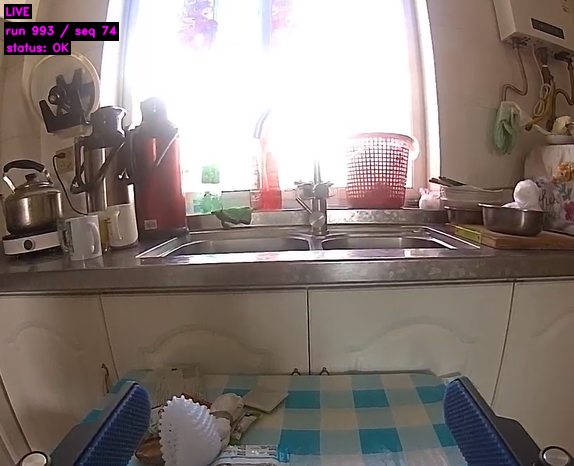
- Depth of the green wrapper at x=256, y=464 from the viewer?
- Approximately 14.1 inches.
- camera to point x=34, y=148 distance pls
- Approximately 42.2 inches.
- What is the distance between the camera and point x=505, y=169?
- Approximately 41.1 inches.
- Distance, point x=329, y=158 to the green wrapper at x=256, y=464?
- Approximately 36.5 inches.
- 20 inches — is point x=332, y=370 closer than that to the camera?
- No.
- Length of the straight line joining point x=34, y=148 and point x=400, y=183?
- Approximately 50.4 inches.
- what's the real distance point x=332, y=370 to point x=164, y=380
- Approximately 12.0 inches.
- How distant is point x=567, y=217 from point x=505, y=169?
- Approximately 11.7 inches.
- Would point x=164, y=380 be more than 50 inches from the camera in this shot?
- No.
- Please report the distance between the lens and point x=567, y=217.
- Approximately 31.6 inches.
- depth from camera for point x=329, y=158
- Approximately 44.0 inches.
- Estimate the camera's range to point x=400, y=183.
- Approximately 41.0 inches.
